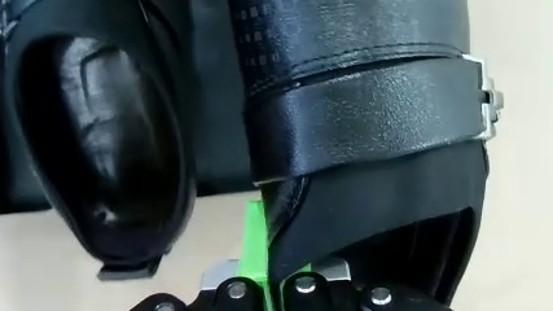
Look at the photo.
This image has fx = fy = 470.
the pebbled strap located at (413, 106) length estimate (millimeters): 62
object width the pebbled strap located at (413, 106) (millimeters): 19
farther item, the pebbled strap located at (413, 106) vs the shoe located at (93, 22): shoe
